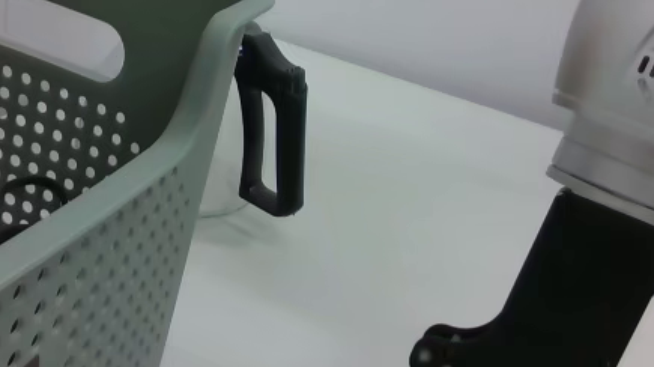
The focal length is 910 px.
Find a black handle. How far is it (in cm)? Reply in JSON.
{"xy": [263, 71], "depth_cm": 53.3}
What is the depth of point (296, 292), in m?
0.531
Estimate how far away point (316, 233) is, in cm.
59.9
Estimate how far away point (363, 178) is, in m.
0.695
